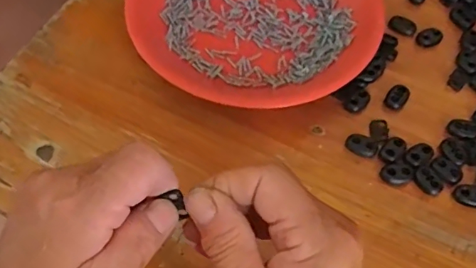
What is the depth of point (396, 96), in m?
0.365
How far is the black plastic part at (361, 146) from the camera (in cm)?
35.0
